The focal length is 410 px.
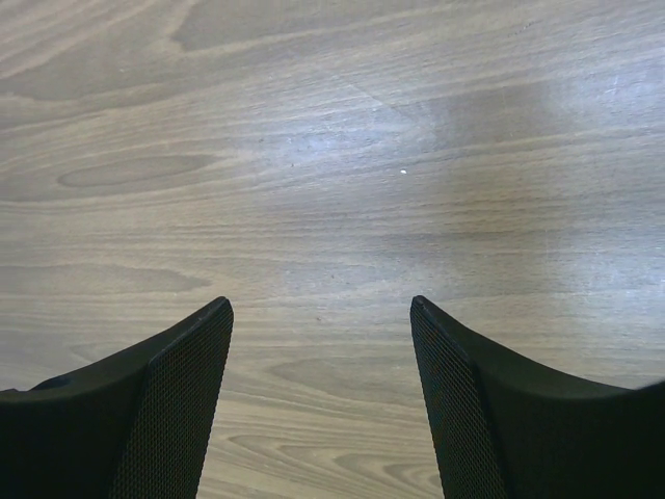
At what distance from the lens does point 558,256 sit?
7.38 inches

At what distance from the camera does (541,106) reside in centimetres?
17.4

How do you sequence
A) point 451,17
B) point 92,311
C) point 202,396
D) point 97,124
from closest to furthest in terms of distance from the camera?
point 202,396
point 451,17
point 97,124
point 92,311

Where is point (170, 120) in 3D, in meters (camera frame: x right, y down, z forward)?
(-0.102, -0.082, 0.252)

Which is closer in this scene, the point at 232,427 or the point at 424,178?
the point at 424,178

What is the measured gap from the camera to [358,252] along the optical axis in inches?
8.94

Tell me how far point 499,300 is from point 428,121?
0.095 metres

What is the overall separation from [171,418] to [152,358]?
16 millimetres

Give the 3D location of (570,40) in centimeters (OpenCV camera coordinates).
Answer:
(9.5, -8.6, 16.3)

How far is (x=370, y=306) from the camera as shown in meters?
0.234

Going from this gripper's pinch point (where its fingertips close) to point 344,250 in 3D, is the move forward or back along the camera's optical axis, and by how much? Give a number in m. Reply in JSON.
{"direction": "forward", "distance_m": 0.081}

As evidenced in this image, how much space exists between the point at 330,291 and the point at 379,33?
13.8cm

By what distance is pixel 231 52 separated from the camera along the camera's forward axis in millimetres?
223

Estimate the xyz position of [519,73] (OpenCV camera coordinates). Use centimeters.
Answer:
(7.9, -7.7, 17.3)

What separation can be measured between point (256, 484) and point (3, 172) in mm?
328

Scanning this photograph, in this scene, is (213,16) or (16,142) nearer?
(213,16)

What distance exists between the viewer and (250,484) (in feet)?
1.056

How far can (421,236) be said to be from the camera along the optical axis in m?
0.211

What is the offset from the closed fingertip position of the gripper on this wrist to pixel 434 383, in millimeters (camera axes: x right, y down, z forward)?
(34, 17, -36)

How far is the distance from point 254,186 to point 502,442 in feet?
0.667

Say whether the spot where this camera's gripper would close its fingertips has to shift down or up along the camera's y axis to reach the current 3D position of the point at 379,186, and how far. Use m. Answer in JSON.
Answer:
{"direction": "up", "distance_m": 0.053}

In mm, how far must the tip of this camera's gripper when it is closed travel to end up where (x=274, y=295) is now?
114

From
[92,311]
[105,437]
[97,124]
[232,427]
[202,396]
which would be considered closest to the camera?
[105,437]

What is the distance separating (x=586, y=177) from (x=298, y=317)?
17.1 centimetres

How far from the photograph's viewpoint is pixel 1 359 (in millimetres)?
426

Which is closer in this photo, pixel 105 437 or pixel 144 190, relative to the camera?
pixel 105 437

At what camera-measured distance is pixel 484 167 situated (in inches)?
7.46
